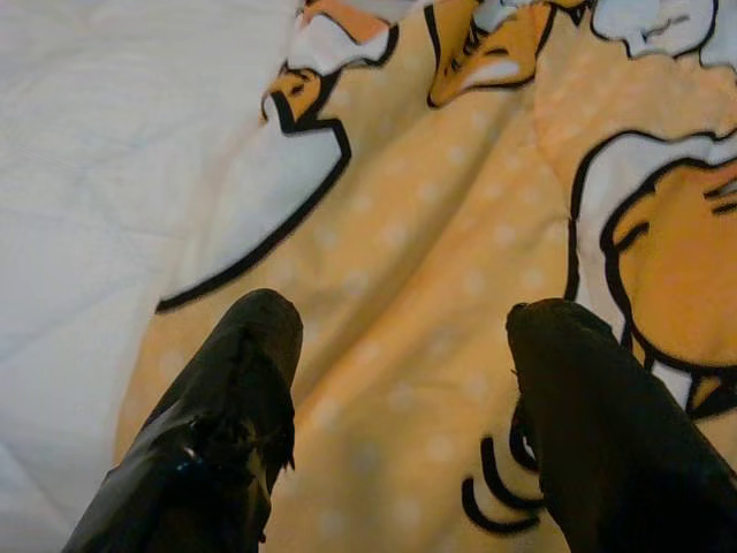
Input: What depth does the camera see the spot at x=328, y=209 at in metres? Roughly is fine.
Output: approx. 0.20 meters
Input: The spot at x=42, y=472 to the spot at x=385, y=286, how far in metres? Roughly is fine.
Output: approx. 0.17 meters
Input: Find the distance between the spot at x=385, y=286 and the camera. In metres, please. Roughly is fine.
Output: approx. 0.20 meters
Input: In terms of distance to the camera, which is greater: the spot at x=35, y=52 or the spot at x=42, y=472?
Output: the spot at x=35, y=52
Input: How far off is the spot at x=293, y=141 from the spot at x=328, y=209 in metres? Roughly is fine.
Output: approx. 0.03 meters
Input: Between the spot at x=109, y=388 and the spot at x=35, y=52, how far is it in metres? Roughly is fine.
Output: approx. 0.29 meters
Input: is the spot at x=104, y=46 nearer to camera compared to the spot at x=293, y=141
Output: no
